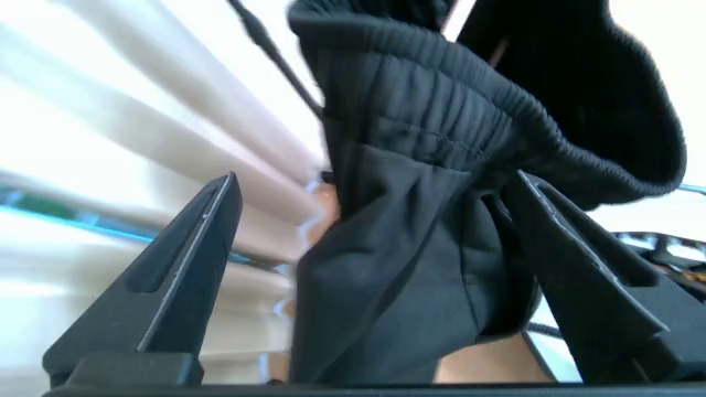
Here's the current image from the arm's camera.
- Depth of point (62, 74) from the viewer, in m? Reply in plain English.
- The z-distance from the camera to point (62, 74) is 0.508 m.
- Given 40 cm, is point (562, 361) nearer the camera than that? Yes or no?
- no
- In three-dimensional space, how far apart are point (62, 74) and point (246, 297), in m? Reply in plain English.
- Point (62, 74) and point (246, 297) sit about 0.797 m from each other.
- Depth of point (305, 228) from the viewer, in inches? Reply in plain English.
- Point (305, 228) lies at roughly 55.0 in from the camera.
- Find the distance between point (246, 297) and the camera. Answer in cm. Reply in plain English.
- From the lens, point (246, 297) is about 113.6 cm away.
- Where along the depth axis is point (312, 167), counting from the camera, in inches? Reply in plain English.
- Point (312, 167) appears at a camera distance of 53.5 in.
